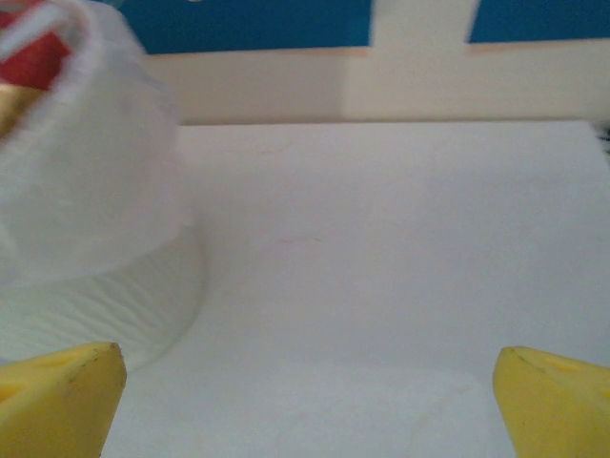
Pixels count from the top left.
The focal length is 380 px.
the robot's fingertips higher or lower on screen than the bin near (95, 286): Lower
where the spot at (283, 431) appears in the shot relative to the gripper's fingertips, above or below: Below
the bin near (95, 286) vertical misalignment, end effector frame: Down 4 in
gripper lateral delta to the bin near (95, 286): Left 6 in
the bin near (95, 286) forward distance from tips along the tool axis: 6 in
